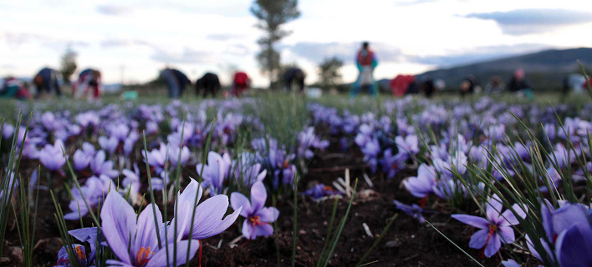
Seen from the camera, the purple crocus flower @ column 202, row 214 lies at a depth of 10.0 inches.
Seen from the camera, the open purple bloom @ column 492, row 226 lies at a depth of 13.7 inches.
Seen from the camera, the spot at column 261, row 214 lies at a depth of 15.6 inches.
